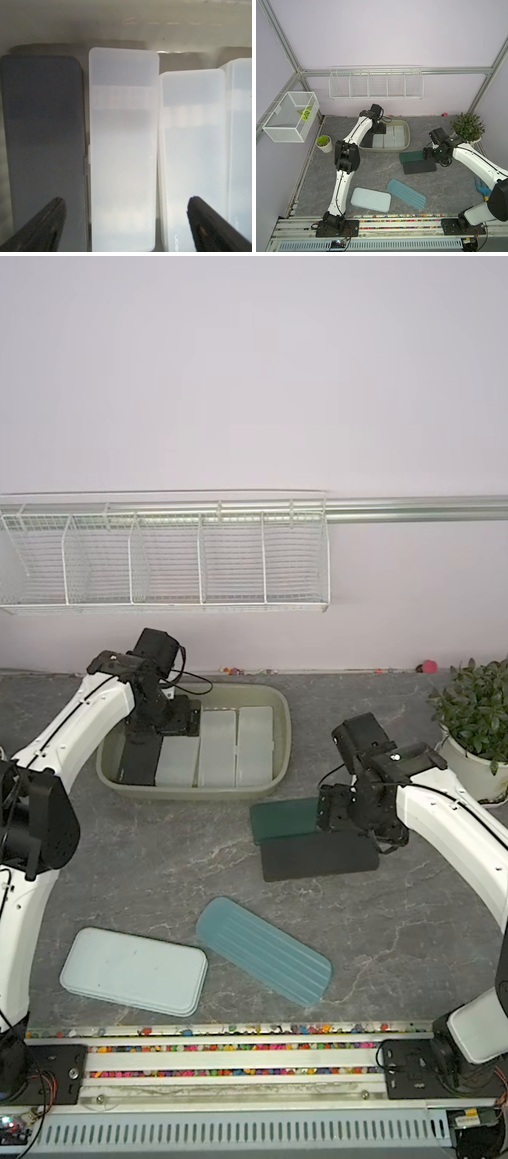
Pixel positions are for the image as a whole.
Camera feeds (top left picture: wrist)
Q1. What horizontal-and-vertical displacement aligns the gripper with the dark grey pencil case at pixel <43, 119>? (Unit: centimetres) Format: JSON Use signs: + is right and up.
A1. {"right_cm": -7.4, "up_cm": 3.2}

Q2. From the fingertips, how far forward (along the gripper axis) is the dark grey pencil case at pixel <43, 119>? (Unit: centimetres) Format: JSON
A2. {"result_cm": 5.6}

